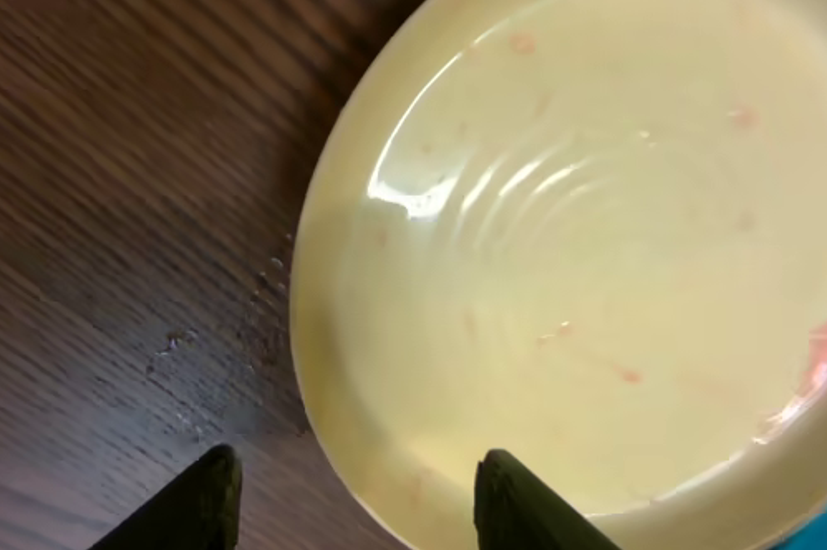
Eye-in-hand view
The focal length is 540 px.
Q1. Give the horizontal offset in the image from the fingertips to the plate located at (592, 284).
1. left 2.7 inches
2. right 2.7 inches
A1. 2.

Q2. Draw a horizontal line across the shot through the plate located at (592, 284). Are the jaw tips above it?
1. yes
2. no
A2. 2.

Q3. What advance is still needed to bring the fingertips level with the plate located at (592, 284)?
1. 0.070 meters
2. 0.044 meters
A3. 1.

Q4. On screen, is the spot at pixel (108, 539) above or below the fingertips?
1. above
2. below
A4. 2.

